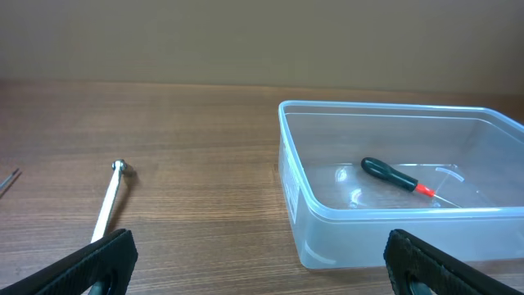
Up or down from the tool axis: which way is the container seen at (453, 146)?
down

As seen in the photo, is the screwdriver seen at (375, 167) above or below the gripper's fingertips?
above

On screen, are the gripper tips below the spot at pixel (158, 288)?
no

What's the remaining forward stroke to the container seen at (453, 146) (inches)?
roughly 11.2 in

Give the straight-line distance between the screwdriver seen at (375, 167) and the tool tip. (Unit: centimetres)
roughly 31.9 cm

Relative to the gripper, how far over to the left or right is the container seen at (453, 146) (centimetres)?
right 28.5 cm

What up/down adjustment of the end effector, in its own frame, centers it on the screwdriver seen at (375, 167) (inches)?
down 4.6 in

